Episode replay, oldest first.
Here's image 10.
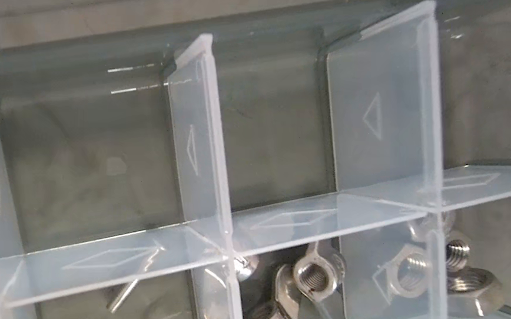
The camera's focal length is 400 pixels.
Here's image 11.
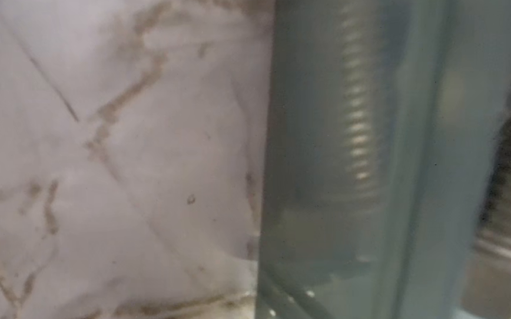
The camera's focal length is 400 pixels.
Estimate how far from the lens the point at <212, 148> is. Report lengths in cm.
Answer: 8.9 cm
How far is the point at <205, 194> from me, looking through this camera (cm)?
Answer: 9.0 cm
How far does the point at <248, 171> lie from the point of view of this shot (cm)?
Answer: 9.3 cm
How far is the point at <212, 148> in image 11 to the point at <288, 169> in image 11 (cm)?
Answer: 1.8 cm
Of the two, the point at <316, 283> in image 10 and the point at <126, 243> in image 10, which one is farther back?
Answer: the point at <316, 283> in image 10
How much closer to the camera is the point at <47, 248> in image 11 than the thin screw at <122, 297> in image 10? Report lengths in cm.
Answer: 9.1 cm
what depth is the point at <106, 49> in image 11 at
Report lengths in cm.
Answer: 7.6 cm
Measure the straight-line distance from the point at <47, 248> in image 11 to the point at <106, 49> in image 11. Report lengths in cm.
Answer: 4.1 cm
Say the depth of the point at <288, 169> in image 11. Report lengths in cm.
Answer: 9.6 cm
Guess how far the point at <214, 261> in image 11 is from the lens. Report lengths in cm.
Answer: 9.4 cm
